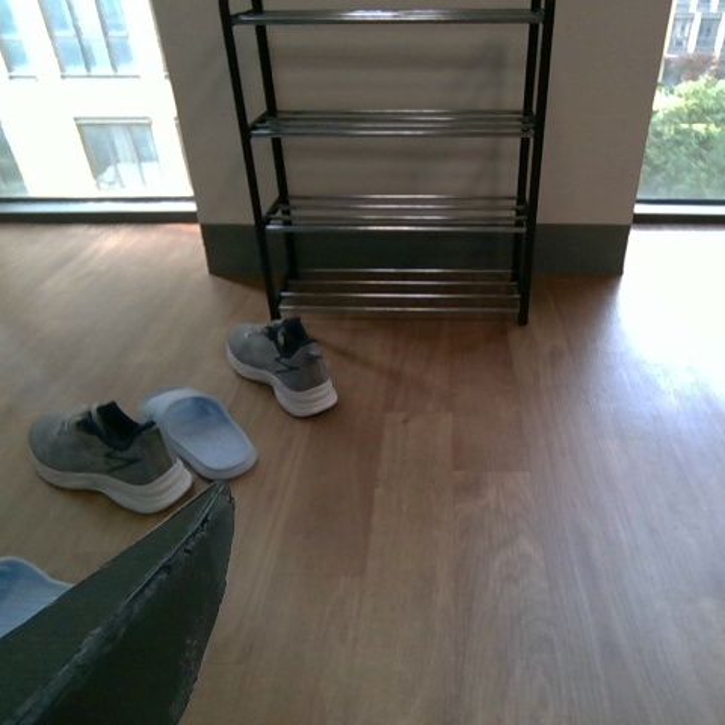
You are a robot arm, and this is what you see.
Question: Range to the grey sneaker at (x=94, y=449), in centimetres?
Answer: Close to 75.1 centimetres.

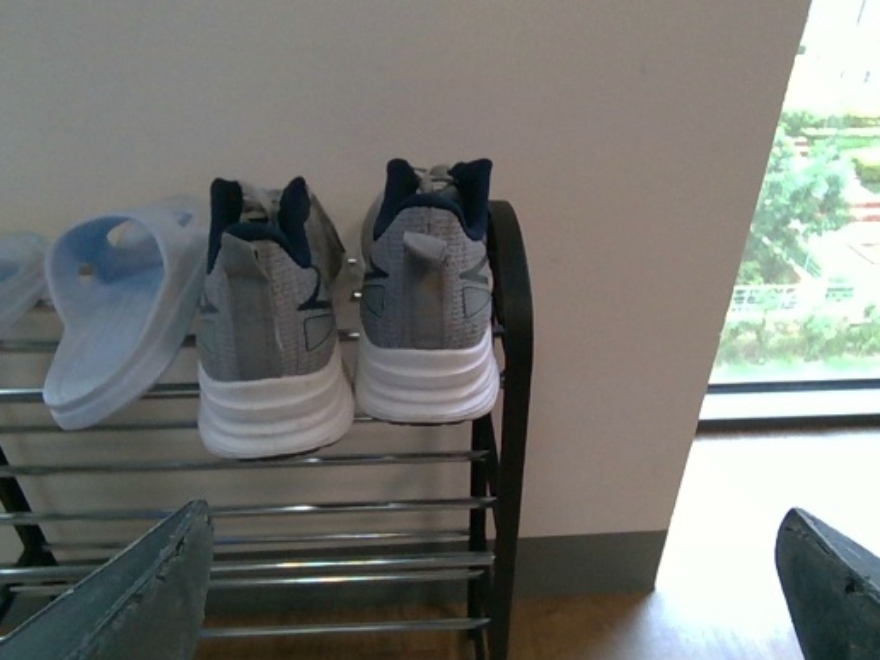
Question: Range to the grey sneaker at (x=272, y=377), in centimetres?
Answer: Close to 34.3 centimetres.

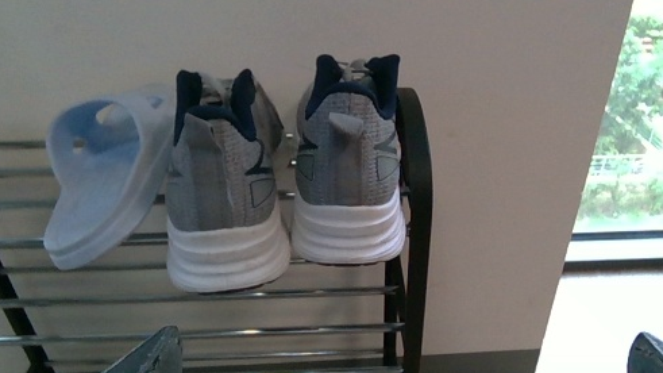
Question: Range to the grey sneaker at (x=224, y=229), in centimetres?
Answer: Close to 33.7 centimetres.

